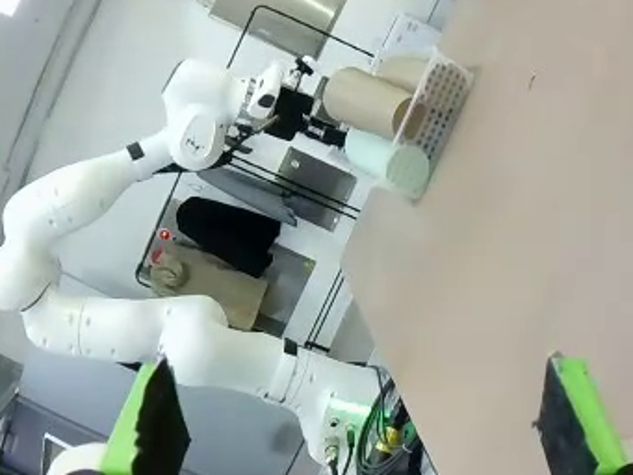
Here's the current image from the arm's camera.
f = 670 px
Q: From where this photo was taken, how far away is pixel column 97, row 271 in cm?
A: 423.3
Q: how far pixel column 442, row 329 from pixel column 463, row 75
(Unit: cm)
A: 41.1
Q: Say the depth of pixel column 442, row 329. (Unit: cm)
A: 65.3
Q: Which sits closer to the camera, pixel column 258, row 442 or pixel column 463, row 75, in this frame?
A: pixel column 463, row 75
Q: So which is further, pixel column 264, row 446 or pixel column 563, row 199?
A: pixel column 264, row 446
